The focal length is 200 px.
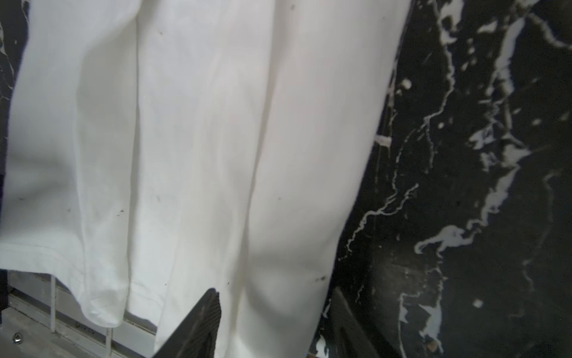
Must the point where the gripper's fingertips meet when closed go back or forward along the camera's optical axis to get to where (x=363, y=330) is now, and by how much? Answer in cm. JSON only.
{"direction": "back", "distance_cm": 3.0}

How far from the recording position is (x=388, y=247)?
99mm

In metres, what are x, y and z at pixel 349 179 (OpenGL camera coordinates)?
(0.036, 0.001, -0.099)

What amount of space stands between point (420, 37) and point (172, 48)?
0.408ft

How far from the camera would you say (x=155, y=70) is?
11.7 cm

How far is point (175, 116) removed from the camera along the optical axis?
4.62 inches

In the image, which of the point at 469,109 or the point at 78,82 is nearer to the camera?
the point at 469,109

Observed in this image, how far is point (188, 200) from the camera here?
119mm

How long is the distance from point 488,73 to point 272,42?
92 mm

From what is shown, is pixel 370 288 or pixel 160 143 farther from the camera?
pixel 160 143

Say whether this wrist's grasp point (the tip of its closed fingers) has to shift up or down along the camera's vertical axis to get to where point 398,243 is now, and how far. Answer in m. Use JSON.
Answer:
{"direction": "up", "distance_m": 0.022}

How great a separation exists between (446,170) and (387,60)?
0.175 feet

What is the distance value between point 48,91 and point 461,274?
26.6 centimetres

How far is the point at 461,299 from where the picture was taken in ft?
0.30

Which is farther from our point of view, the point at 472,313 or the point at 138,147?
the point at 138,147

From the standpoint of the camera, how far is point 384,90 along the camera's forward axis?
0.09 meters

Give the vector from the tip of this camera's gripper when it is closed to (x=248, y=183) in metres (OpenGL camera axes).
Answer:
(-0.016, 0.049, -0.010)

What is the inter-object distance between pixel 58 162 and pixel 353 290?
8.42 inches

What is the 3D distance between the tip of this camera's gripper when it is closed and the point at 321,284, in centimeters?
2.6

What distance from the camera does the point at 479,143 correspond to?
0.09m

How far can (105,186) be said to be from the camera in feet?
0.42

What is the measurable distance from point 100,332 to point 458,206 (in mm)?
254

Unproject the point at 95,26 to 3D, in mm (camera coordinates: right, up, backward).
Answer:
(-109, 87, -120)

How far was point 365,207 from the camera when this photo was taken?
0.10 meters

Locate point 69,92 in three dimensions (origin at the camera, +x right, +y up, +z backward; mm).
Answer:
(-138, 55, -133)
